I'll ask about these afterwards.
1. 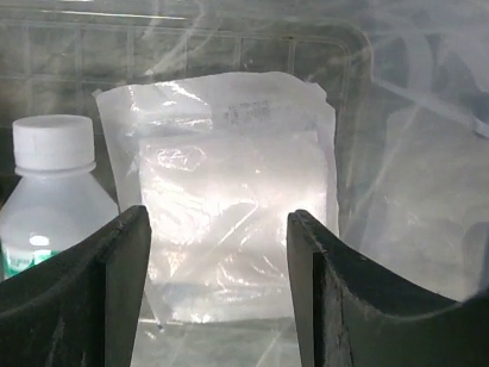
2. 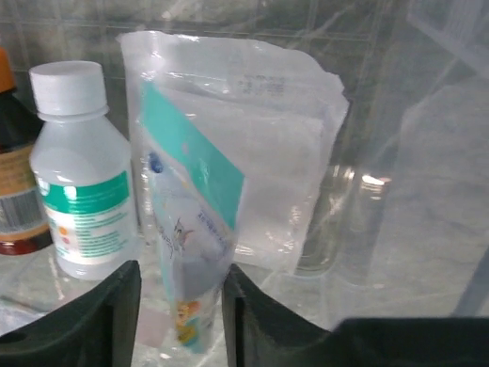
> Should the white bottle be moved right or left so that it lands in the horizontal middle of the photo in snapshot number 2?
Right.
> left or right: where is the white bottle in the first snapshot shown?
Left.
